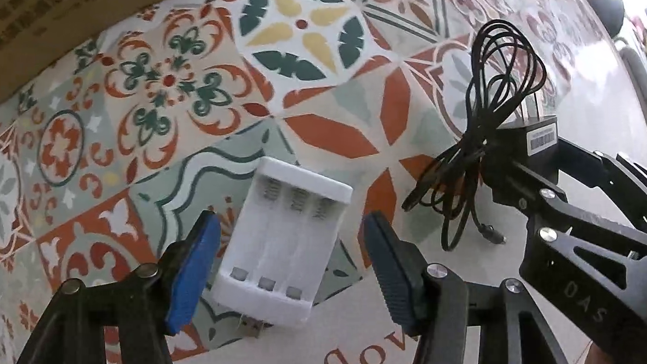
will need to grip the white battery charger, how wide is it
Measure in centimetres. 4.7
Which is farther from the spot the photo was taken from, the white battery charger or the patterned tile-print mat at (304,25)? patterned tile-print mat
